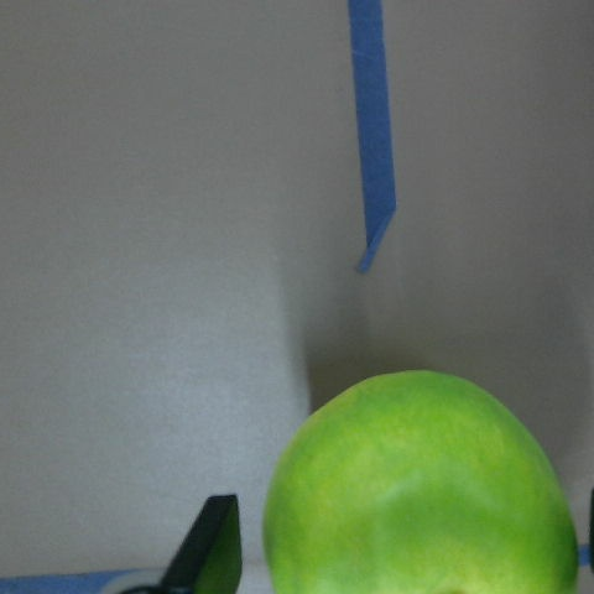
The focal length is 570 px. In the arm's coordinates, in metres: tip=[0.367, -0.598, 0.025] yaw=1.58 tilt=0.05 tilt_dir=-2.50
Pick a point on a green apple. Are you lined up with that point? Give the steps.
Green apple: pixel (411, 488)
Going straight down, the gripper lands at: (411, 505)
Offset right in the image ≈ 0.000 m
Offset up in the image ≈ 0.015 m
Image right, in the arm's axes = (cos(yaw), sin(yaw)) = (cos(1.58), sin(1.58)) = (-0.009, 1.000)
Image up, in the arm's axes = (-sin(yaw), cos(yaw)) = (-1.000, -0.009)
Move = offset right × image right + offset up × image up = 0.000 × (-0.009, 1.000) + 0.015 × (-1.000, -0.009) = (-0.015, 0.000) m
Goal = tip + move = (0.367, -0.598) + (-0.015, 0.000) = (0.352, -0.598) m
Distance to move = √((-0.015)² + 0.000²) = 0.015 m
Lined up (within 0.02 m)? 0.015 < 0.02, so yes
